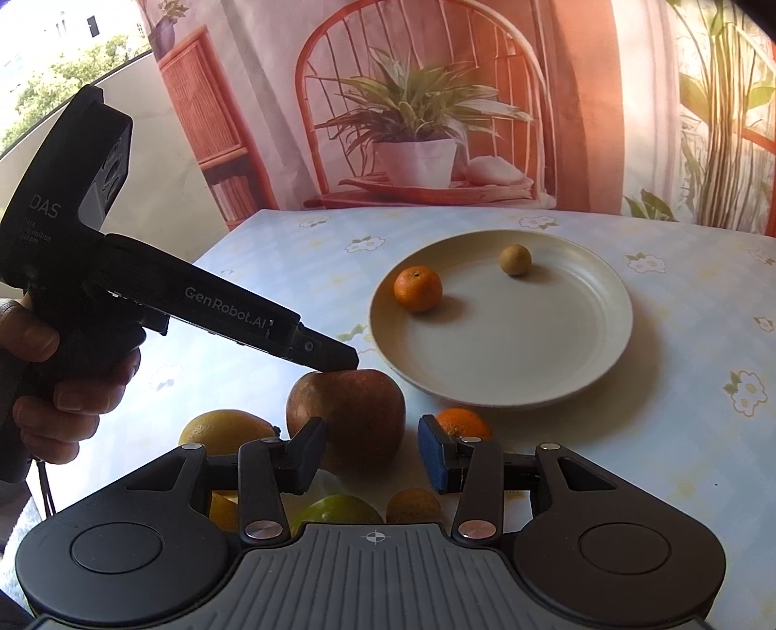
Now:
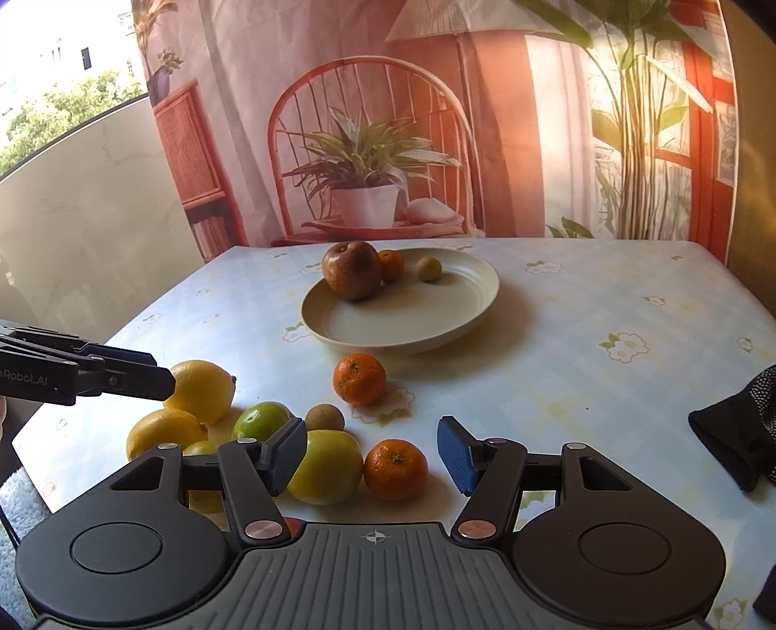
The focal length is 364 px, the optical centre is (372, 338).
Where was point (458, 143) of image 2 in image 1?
[529, 95]
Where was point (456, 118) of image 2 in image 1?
[527, 66]
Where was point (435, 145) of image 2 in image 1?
[502, 95]
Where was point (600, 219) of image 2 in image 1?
[681, 195]
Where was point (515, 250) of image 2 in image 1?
[608, 234]
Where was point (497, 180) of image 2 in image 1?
[573, 140]
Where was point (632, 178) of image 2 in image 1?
[717, 155]
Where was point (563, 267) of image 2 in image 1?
[665, 264]
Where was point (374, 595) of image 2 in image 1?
on the gripper
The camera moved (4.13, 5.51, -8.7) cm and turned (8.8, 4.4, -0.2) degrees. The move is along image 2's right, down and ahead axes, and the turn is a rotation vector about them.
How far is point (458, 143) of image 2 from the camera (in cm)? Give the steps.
Same point in image 1: (529, 95)
Lens distortion: too large to triangulate
Depth ≈ 52.5 cm
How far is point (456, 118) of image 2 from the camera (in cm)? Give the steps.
Same point in image 1: (527, 66)
Lens distortion: too large to triangulate
Depth ≈ 50.0 cm
